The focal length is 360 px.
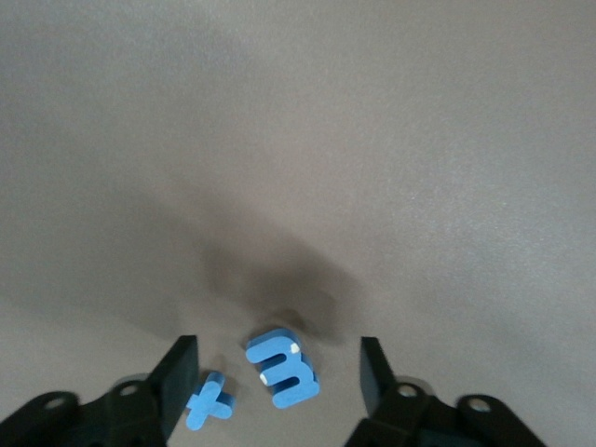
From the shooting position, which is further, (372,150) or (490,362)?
(490,362)

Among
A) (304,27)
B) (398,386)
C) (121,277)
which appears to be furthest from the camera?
(121,277)

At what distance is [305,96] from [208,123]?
0.136 feet

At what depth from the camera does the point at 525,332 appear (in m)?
0.172

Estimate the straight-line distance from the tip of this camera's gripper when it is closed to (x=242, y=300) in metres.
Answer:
0.033

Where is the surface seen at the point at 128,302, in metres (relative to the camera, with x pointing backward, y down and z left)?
(-0.166, 0.034, 0.079)

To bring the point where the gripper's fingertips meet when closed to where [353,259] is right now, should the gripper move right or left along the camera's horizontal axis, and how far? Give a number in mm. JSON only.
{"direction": "right", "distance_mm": 34}

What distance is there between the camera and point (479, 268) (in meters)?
0.164

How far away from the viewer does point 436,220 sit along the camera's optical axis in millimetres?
158

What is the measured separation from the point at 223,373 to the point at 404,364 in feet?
0.289

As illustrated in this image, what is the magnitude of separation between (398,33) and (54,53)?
135 millimetres

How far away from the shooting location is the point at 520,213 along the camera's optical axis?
15.8cm

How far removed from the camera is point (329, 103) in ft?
0.479

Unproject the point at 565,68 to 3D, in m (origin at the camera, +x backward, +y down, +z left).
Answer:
(-0.144, -0.064, -0.106)

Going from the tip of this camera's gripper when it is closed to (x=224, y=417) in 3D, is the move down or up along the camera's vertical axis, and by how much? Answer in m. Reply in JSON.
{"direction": "down", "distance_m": 0.029}

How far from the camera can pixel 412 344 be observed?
172 millimetres

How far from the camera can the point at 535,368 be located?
0.579ft

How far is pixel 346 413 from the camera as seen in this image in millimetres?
181

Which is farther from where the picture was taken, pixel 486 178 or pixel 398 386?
pixel 486 178

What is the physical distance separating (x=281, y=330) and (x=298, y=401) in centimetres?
3.5

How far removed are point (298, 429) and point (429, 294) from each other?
96 mm

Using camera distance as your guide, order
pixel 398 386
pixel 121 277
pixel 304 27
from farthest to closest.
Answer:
1. pixel 121 277
2. pixel 304 27
3. pixel 398 386

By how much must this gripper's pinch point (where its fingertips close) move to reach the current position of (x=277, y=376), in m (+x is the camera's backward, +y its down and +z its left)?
(-0.001, 0.006, 0.000)

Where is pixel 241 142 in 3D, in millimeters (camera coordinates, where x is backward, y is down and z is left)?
(-149, -35, 25)

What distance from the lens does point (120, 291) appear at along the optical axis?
0.164 m

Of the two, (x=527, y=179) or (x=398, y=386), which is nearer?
(x=398, y=386)

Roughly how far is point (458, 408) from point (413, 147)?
98 millimetres
